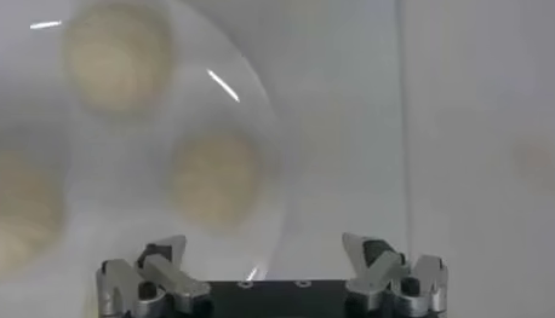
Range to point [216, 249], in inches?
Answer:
Maybe 14.0 in.
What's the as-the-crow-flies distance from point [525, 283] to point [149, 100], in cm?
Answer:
Looks like 39.0 cm.
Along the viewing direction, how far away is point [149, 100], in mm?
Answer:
Estimated at 330 mm.
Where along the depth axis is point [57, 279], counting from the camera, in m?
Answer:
Approximately 0.287 m.
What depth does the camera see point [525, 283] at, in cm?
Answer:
40.0 cm.
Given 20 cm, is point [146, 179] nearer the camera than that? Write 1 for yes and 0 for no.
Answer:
0
